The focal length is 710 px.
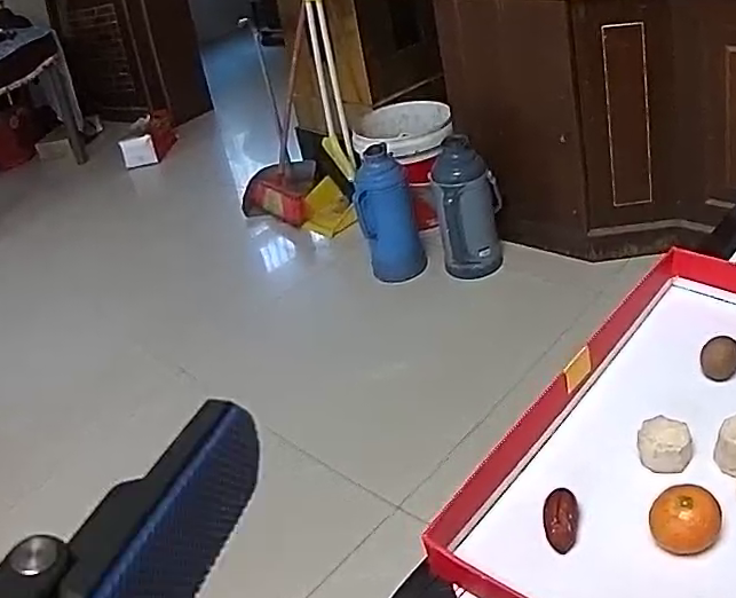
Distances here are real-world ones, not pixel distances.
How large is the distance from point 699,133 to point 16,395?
1.932 m

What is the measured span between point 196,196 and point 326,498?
1634 mm

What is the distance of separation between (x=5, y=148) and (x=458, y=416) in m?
3.251

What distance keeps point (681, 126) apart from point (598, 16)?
0.344 m

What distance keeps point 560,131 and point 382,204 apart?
47.4cm

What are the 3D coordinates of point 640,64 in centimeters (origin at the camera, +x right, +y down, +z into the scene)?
(60.4, -52.8, 143.7)

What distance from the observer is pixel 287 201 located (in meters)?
2.266

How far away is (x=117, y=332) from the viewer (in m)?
1.962

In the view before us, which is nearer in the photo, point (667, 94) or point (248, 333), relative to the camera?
point (667, 94)

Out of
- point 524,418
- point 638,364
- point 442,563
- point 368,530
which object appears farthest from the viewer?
point 368,530

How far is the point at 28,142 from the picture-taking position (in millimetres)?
3603

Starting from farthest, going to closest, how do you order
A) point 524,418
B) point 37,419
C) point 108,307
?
1. point 108,307
2. point 37,419
3. point 524,418

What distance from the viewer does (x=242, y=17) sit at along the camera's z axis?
4242 mm

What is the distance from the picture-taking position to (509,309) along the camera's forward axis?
1.658 metres

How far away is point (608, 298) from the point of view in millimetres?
1599

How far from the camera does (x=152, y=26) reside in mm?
3255

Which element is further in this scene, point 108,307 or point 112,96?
point 112,96

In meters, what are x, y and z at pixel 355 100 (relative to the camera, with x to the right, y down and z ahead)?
(-0.052, -0.615, 2.152)

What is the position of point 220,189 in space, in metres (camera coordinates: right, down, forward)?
(-0.580, -0.402, 2.663)

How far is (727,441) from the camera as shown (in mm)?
287

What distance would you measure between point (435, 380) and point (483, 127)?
675 mm

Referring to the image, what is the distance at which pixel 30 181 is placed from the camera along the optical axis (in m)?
3.305

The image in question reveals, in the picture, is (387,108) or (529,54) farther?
(387,108)
